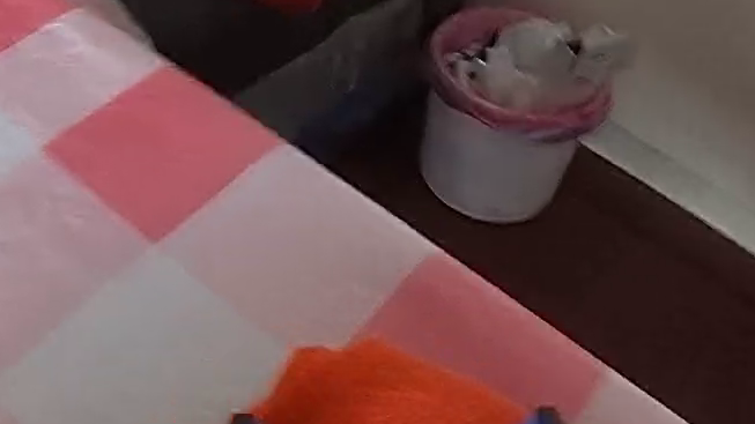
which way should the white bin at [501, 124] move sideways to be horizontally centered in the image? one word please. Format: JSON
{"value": "left"}
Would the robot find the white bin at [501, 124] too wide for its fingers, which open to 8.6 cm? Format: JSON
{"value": true}
